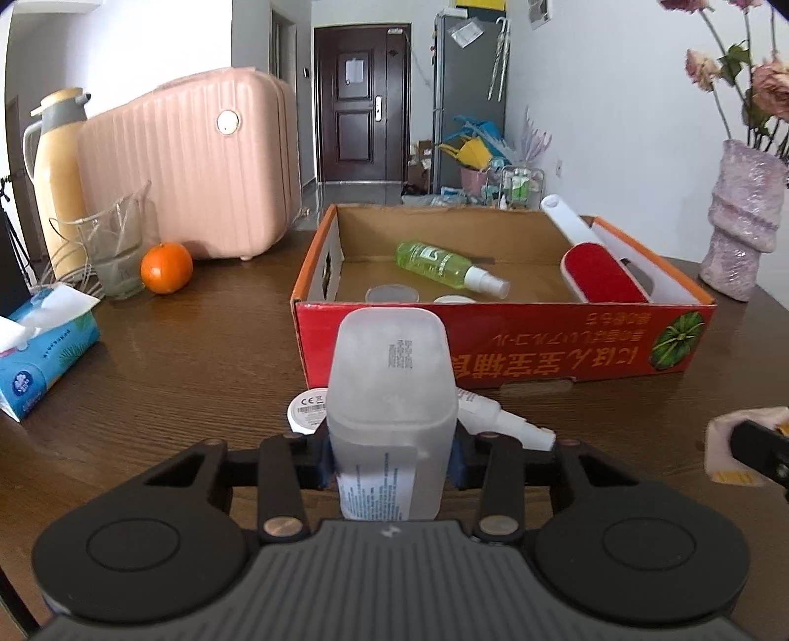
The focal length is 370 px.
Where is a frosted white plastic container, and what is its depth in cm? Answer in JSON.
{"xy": [390, 397], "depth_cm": 10.9}
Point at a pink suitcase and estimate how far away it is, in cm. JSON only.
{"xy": [212, 139], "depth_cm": 33.8}
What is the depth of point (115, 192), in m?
0.358
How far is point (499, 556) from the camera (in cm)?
5.0
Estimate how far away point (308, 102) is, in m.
3.770
